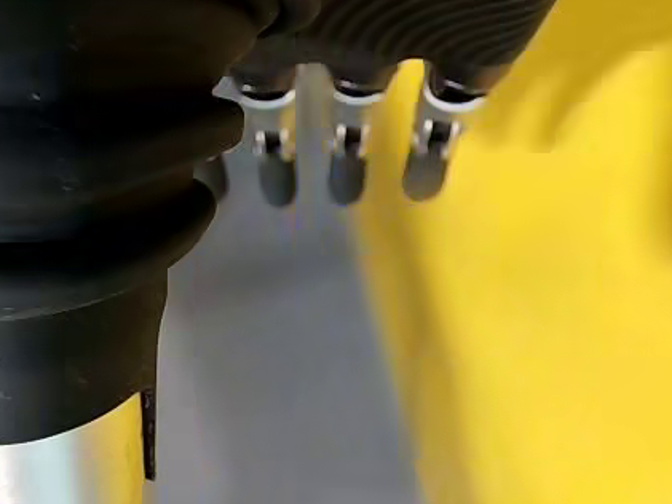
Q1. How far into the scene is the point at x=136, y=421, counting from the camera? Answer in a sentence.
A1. I'd say 8.7 centimetres.

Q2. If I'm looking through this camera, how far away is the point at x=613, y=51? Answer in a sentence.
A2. It's 16.2 centimetres away.

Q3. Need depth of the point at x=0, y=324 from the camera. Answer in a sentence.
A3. The depth is 6.1 centimetres.

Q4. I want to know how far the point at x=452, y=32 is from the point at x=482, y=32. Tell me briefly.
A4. Just about 0.6 centimetres.

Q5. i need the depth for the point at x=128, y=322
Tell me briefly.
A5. Roughly 7.4 centimetres from the viewpoint.

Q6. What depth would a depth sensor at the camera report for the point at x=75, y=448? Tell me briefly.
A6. Approximately 7.7 centimetres.

